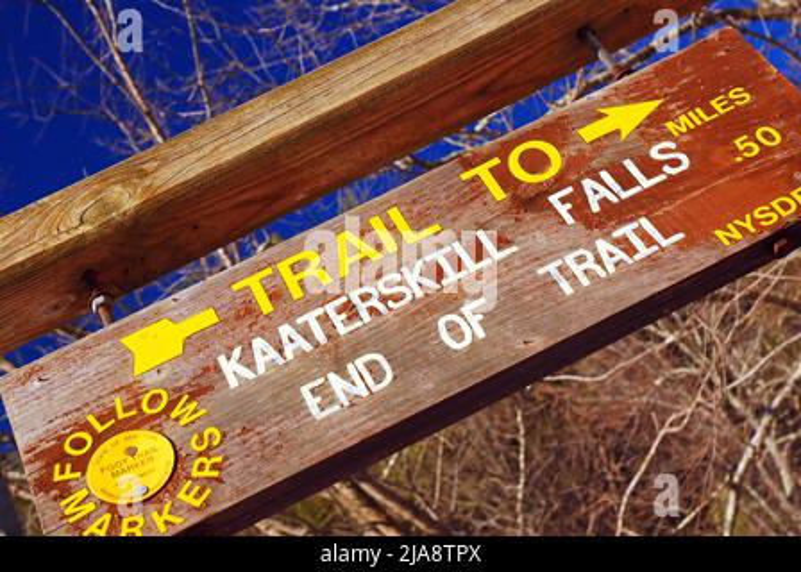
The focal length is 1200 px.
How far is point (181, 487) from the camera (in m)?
0.95
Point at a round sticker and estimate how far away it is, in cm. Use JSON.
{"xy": [131, 467], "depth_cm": 96.3}
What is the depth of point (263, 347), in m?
1.01
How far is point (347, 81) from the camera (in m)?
1.16
